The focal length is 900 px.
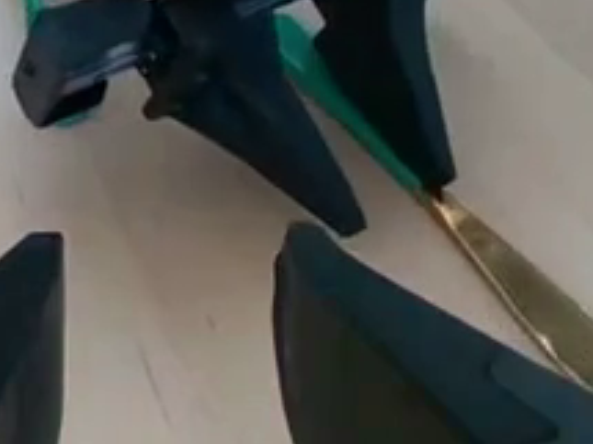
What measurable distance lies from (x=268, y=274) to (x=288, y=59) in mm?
92

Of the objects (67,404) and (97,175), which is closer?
(67,404)

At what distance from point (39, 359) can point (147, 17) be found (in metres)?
0.202

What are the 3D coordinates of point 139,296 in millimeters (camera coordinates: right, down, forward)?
(-49, 23, 279)

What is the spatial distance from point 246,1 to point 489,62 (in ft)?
0.406

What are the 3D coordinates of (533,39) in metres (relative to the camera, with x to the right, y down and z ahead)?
(0.091, -0.072, 0.374)

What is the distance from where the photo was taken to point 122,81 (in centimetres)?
33.6

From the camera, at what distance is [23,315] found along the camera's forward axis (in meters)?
0.079

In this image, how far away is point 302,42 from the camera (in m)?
0.339

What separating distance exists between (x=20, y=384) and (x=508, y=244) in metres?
0.255

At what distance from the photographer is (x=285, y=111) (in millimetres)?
282

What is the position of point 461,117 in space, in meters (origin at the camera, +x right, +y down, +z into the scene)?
(0.058, -0.039, 0.343)

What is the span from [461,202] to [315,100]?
0.062 metres

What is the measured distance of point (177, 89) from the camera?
0.934 ft

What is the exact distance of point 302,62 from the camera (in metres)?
0.338

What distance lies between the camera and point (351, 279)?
0.313ft

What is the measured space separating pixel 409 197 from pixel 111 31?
0.386 ft

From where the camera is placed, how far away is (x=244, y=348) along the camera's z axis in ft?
0.898

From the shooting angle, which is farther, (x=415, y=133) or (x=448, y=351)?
(x=415, y=133)

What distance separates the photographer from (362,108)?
32.4 centimetres

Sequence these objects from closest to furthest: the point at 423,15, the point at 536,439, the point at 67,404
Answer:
the point at 536,439 → the point at 67,404 → the point at 423,15

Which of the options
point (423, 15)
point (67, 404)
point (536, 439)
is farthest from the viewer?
point (423, 15)

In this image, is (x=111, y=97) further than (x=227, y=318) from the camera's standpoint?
Yes
